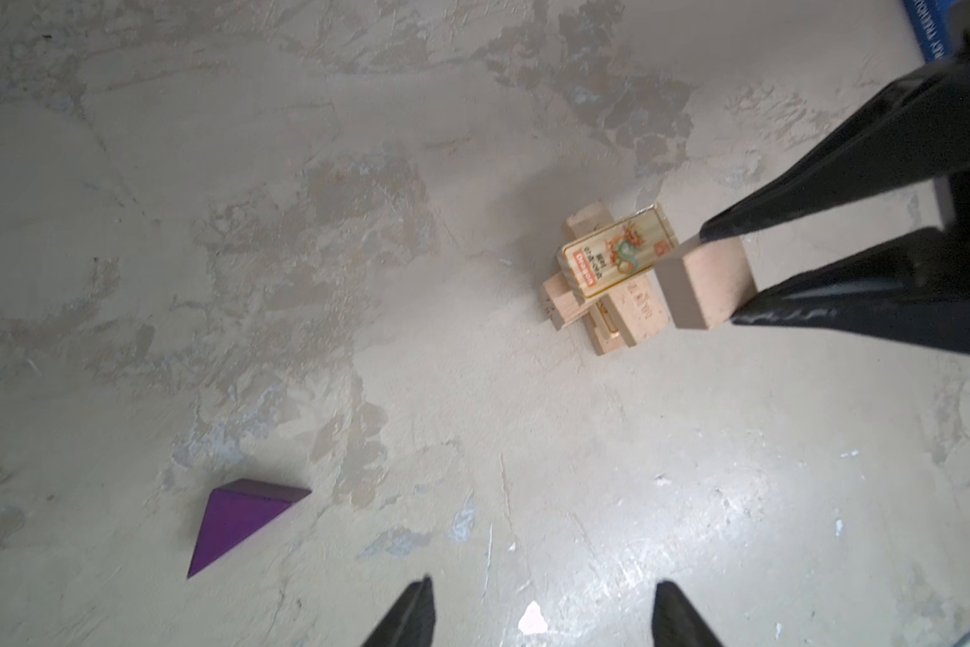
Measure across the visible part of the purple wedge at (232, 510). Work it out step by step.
Actual size ≈ 2.9 cm
Opposite edges: (216, 488), (250, 535)
Size in pixels = √((250 − 216)² + (535 − 488)²) = 58 px
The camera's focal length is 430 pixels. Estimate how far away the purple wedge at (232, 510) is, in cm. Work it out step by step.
Distance = focal length × actual size ÷ size in pixels = 430 × 2.9 ÷ 58 = 21.5 cm
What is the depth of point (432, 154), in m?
0.301
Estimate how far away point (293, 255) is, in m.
0.275
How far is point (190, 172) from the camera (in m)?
0.273
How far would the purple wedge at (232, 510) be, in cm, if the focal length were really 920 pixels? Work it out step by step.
Distance = focal length × actual size ÷ size in pixels = 920 × 2.9 ÷ 58 = 46.0 cm
